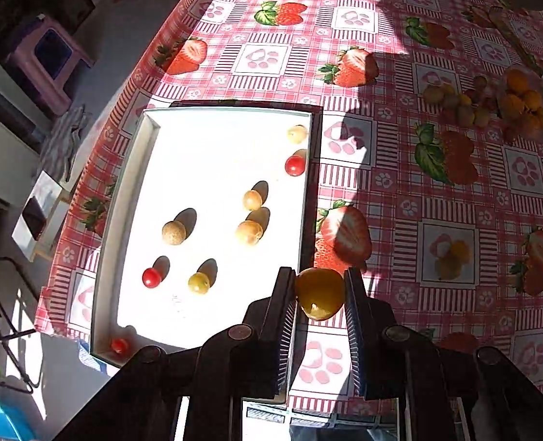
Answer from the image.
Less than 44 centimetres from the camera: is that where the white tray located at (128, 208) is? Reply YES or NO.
YES.
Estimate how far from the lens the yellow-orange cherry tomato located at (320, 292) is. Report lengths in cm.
Close to 11 centimetres.
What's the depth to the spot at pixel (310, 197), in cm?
31 centimetres or so.
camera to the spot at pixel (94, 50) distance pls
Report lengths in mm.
1297 millimetres.
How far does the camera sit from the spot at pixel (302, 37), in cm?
The camera is 39 centimetres from the spot at pixel (302, 37).
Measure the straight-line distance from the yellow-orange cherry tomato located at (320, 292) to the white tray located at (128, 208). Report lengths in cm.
My estimate is 29 centimetres.
